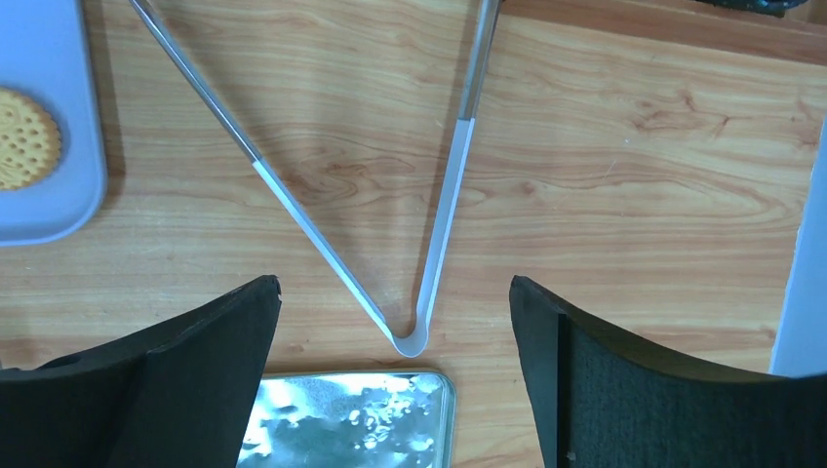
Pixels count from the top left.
Prompt: If the image is split into two equal columns numbered 0 and 1 from the left, which holds the cookie, column 1 or column 0?
Response: column 0

Prompt: If the gripper needs to reach the cookie, does it go right or left from the camera's viewpoint?
Response: left

